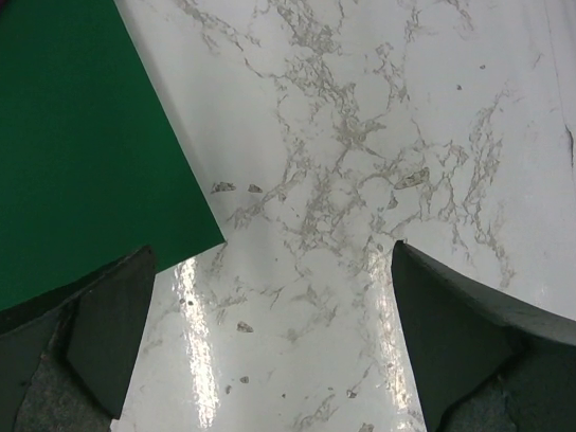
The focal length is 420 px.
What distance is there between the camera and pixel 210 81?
0.269m

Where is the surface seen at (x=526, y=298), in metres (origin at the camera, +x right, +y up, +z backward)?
(0.161, -0.055, -0.284)

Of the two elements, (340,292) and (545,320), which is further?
(340,292)

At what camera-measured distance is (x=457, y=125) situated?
282 mm

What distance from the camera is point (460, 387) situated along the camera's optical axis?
96mm

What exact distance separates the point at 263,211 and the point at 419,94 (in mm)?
132

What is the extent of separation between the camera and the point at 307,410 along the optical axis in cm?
27.2

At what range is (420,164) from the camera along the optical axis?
280mm

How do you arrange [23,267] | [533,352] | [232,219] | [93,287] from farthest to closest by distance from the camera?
[232,219]
[23,267]
[93,287]
[533,352]

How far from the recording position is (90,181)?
0.238 meters

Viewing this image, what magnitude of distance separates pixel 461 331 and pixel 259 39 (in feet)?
0.771

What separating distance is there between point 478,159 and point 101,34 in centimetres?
25.5

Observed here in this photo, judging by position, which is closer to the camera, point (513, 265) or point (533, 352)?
point (533, 352)

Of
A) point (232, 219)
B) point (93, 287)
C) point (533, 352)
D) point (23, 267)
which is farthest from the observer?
point (232, 219)

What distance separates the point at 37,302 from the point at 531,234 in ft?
0.965

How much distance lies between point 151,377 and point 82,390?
7.34 inches

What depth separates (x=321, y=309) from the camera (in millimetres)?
273

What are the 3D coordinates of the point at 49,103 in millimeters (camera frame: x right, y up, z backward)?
(-140, 66, -235)

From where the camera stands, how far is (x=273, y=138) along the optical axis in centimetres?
27.2

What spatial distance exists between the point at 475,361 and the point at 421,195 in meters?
0.203

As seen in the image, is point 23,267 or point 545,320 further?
point 23,267

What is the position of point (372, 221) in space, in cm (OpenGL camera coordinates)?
(5.5, -0.4, -27.7)

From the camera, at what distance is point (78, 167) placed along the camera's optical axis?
0.778 feet
